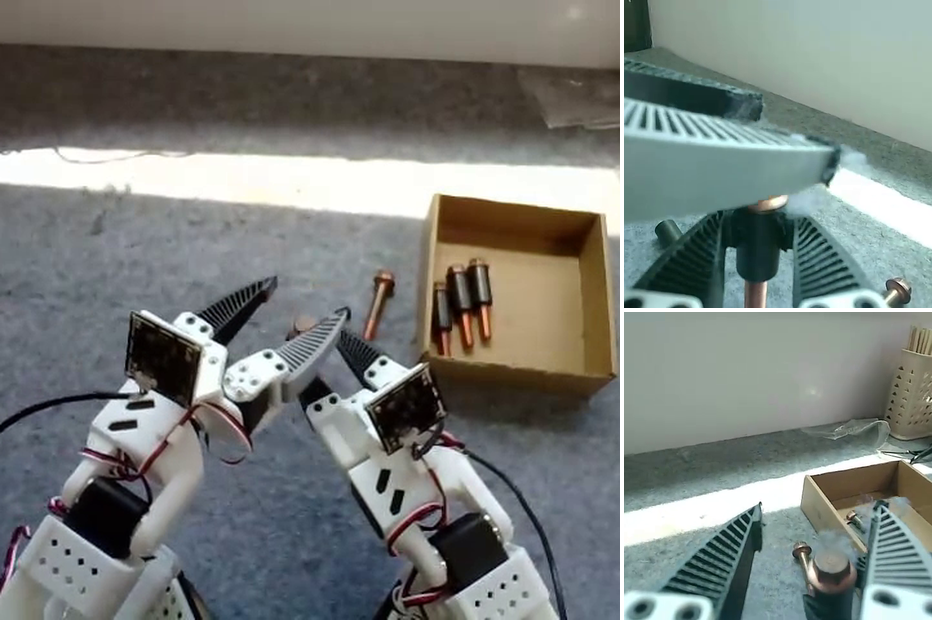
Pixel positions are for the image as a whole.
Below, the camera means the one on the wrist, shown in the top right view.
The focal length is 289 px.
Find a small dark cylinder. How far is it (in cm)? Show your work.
Location: (666, 229)
Opposite edges: (658, 238), (676, 226)
Apparent size = √((676 - 658)² + (238 - 226)²) = 22 px
Real size ≈ 1.8 cm
Distance from the camera = focal length · real size / apparent size = 289 · 1.8 / 22 = 23.6 cm
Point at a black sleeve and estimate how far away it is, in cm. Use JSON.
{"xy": [755, 247], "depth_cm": 11.4}
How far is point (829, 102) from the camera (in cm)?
50.2
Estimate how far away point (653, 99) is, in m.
0.113
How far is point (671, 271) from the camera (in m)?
0.083
